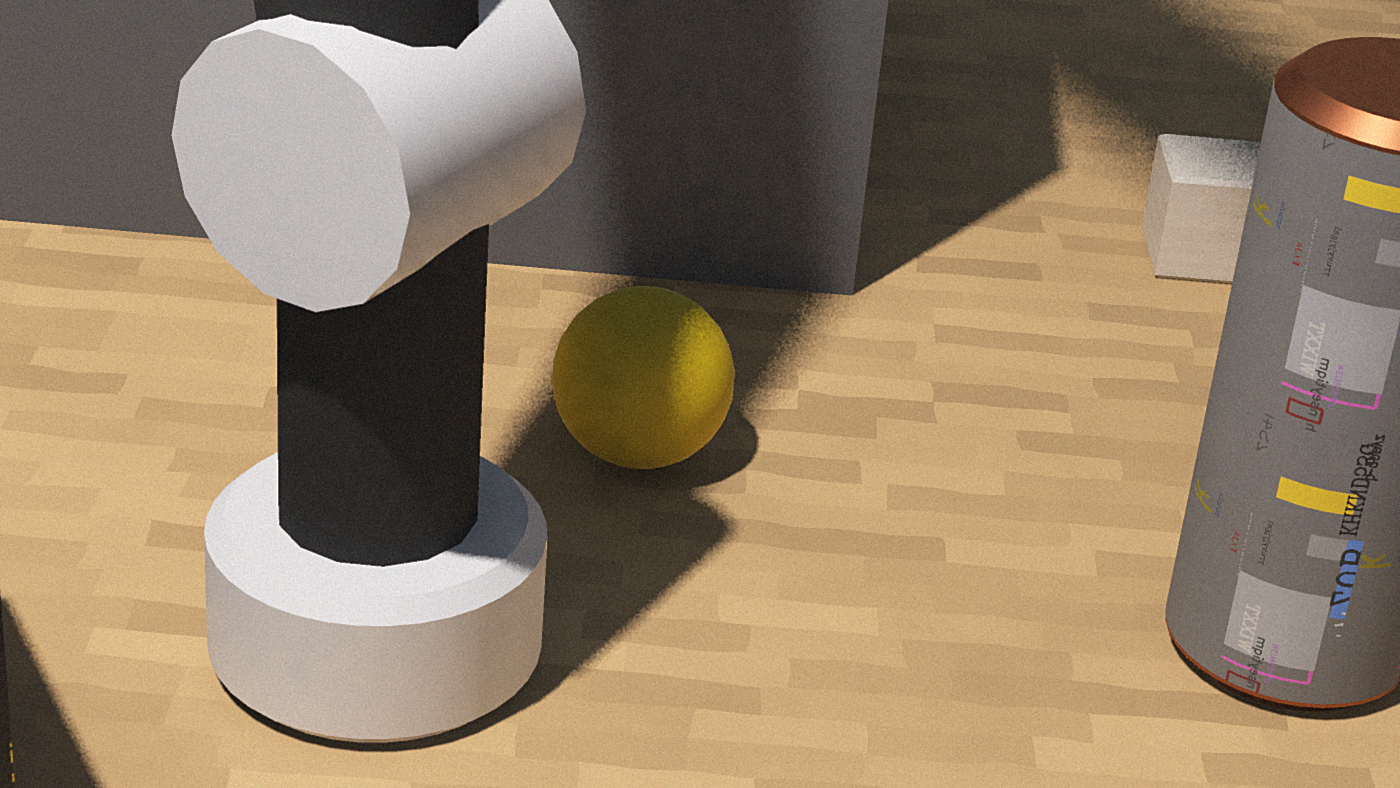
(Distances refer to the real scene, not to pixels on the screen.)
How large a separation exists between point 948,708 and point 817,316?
6.74 inches

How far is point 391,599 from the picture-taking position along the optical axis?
1.571 ft

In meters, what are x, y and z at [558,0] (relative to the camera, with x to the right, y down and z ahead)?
(-0.036, -0.101, 0.641)

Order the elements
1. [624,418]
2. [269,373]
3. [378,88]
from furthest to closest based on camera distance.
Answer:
[269,373] > [624,418] > [378,88]

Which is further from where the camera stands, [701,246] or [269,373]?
[701,246]

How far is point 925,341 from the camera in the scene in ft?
2.164

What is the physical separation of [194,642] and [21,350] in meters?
0.133

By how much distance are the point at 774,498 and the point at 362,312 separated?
154 millimetres

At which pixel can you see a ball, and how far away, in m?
[643,377], 0.566 m

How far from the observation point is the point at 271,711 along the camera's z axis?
49.2 cm

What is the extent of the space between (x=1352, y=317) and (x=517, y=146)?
163 millimetres

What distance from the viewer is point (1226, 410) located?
510 mm

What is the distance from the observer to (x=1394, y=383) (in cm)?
48.5

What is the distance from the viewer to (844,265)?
2.214 ft

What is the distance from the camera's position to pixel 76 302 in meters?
0.642

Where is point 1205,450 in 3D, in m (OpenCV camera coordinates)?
(0.105, 0.012, 0.521)

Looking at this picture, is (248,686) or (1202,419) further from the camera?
(1202,419)

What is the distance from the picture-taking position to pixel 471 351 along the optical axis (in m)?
0.477
